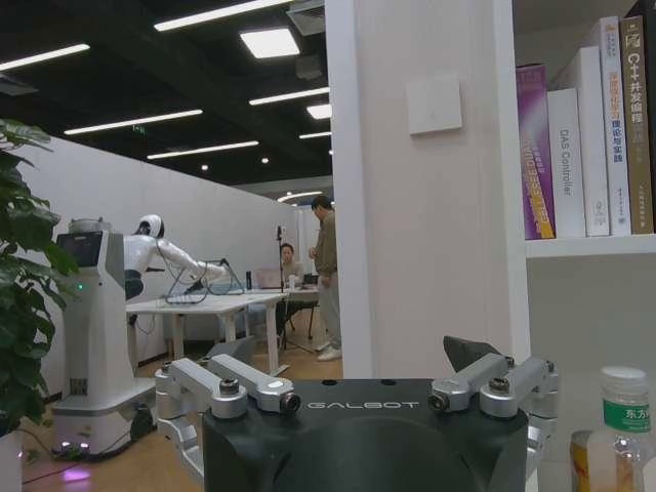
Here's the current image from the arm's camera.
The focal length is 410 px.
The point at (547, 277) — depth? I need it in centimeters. 62.7 cm.
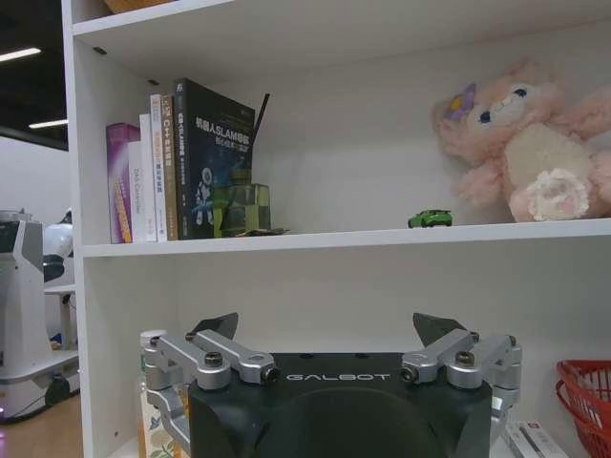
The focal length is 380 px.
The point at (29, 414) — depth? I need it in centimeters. 236.7 cm.
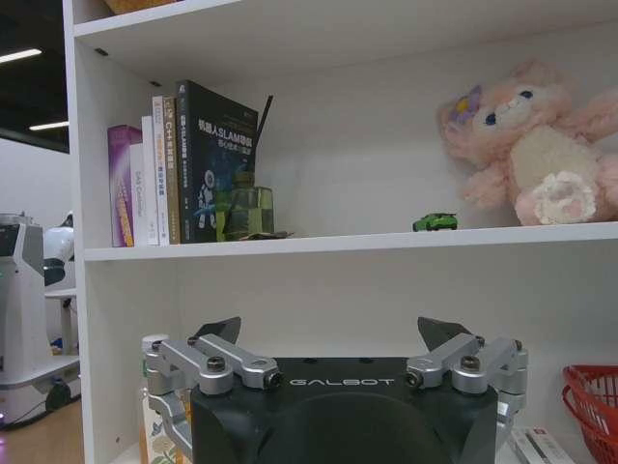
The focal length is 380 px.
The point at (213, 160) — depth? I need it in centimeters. 65.2 cm.
